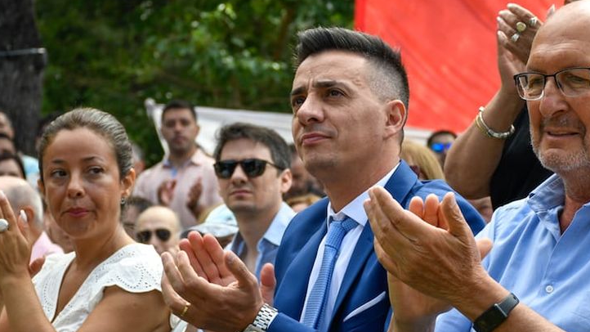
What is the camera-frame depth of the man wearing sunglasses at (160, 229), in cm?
722.7
